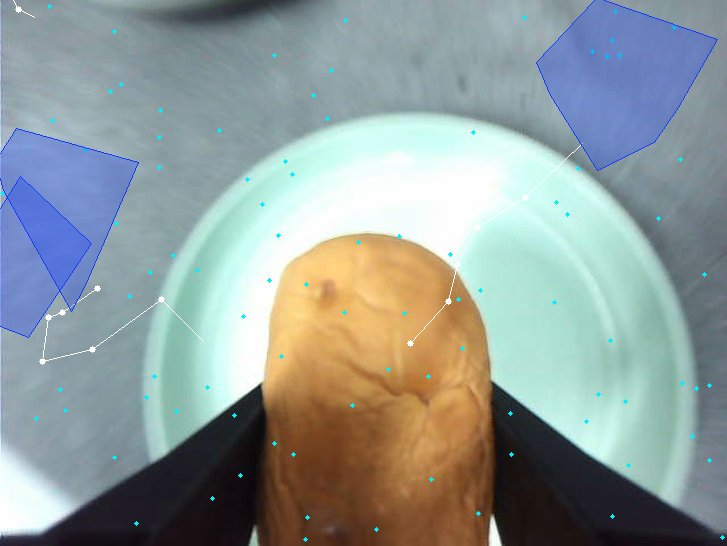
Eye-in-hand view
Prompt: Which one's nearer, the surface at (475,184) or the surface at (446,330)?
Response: The surface at (446,330).

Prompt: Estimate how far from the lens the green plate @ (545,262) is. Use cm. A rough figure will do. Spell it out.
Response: Twenty centimetres.

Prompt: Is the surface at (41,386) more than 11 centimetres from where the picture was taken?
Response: Yes.

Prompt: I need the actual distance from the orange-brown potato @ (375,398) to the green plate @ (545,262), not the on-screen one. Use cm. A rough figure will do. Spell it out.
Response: Thirteen centimetres.

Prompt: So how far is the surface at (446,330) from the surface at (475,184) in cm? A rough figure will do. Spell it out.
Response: Twelve centimetres.

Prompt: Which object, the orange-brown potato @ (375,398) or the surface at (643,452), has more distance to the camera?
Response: The surface at (643,452).

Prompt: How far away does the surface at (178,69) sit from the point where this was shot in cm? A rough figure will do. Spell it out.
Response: Twenty-six centimetres.

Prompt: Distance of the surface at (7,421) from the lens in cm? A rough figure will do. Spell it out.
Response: Twenty-five centimetres.

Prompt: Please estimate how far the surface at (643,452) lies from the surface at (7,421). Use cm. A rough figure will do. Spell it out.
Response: Twenty-eight centimetres.

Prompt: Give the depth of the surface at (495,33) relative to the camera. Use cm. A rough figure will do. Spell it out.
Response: Twenty-three centimetres.

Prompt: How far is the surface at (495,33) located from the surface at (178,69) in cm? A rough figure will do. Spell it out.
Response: Fifteen centimetres.

